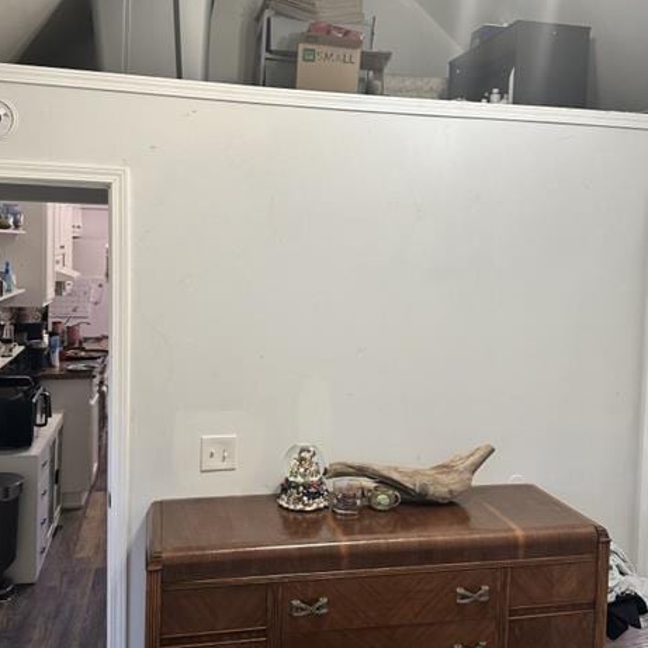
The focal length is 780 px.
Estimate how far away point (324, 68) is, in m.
2.80
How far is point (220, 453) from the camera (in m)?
2.60
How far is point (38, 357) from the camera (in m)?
5.48
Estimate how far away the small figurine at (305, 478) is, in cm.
252.0
